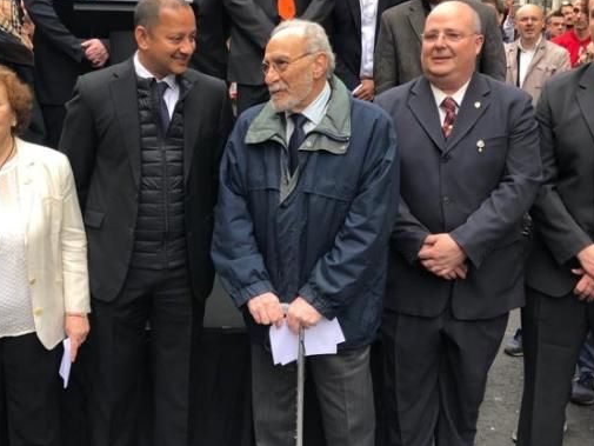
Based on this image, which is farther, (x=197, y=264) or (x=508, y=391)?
(x=508, y=391)

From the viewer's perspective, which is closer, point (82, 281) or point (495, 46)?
point (82, 281)

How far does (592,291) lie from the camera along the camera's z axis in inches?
132

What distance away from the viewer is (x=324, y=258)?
3.15m

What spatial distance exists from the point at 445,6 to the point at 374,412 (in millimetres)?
1764

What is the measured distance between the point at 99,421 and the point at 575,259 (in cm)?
215

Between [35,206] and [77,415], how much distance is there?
1144 mm

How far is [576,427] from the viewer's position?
4603 mm

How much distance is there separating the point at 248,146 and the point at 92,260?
834 millimetres

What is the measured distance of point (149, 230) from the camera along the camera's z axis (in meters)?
3.33

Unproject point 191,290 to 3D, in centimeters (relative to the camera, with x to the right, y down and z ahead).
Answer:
(-46, 29, 345)

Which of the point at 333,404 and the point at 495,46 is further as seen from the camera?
the point at 495,46

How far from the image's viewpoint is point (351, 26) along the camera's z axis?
5098 millimetres

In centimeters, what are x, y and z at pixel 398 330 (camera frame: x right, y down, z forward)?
(43, 46, 350)

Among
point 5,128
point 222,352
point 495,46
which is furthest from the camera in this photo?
point 495,46

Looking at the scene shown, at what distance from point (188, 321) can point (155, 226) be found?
0.47 m

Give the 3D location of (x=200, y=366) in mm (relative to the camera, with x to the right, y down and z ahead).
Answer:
(-454, 668, 3733)

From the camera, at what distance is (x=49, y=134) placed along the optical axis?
5.03 metres

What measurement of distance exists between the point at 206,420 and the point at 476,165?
1.72 meters

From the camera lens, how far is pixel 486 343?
351 cm

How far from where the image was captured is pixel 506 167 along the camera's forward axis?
335 centimetres

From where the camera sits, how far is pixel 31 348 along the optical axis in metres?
3.19

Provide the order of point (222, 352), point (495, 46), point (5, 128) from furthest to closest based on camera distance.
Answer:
point (495, 46) → point (222, 352) → point (5, 128)
